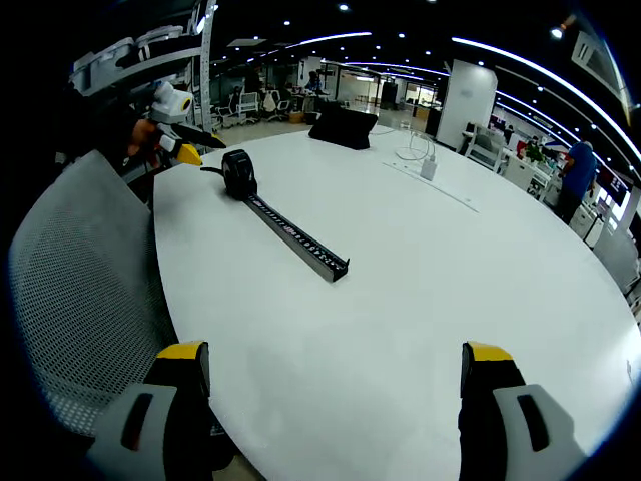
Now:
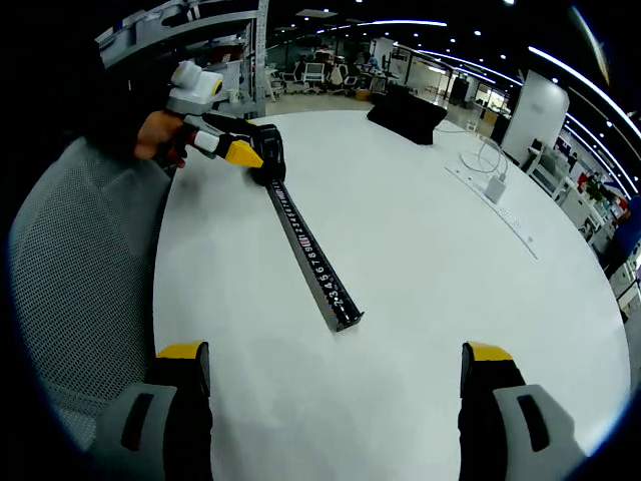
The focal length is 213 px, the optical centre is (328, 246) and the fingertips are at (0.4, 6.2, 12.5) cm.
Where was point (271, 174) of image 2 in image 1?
[246, 190]
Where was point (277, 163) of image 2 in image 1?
[249, 181]
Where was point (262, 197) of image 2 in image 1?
[242, 210]
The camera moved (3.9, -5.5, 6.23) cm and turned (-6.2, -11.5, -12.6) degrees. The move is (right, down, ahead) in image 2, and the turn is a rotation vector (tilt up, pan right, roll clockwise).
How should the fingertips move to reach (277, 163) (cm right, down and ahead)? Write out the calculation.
In image 1: (249, 181)
Lens distortion: too large to triangulate
Depth by eye ~ 29.3 cm
Right of the camera ~ -7.5 cm
Down from the camera ~ -12.3 cm
From the fingertips = (right, down, depth) - fingertips = (-7.5, -12.3, 29.3) - (0.4, 6.2, 12.5) = (-7.9, -18.5, 16.8) cm
Would the fingertips close on that exact spot? no
